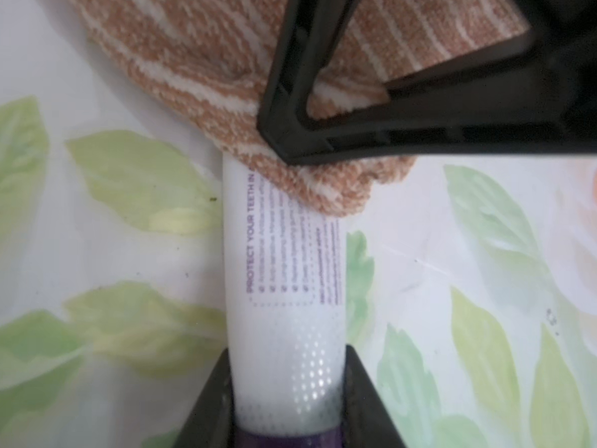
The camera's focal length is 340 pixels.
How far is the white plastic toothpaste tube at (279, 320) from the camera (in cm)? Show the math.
Physical size ~ 3.0 cm
Opposite edges: (227, 321), (345, 320)
Apparent size = sqrt((345 - 227)**2 + (321 - 320)**2) = 118 px
Distance = focal length * physical size / apparent size = 340 * 3.0 / 118 = 8.6 cm
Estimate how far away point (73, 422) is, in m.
0.084
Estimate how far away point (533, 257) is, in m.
0.135
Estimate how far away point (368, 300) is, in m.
0.111
